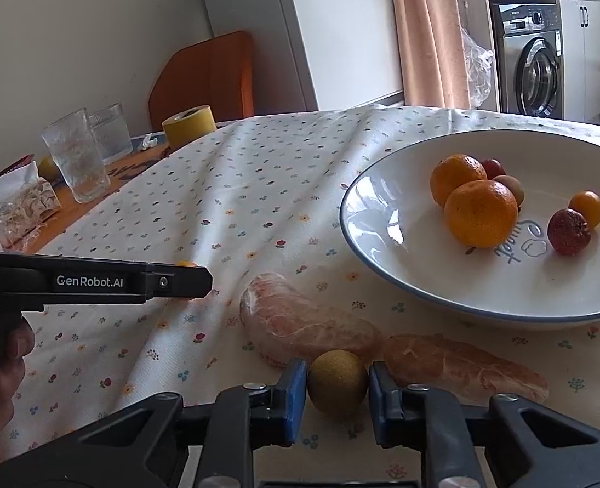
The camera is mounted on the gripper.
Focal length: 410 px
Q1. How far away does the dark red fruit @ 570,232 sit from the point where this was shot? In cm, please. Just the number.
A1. 19.4

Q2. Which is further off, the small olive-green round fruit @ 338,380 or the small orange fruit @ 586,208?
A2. small orange fruit

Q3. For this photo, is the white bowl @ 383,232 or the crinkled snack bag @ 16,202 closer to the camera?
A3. white bowl

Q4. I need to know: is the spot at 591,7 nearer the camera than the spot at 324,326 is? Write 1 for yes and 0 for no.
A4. 0

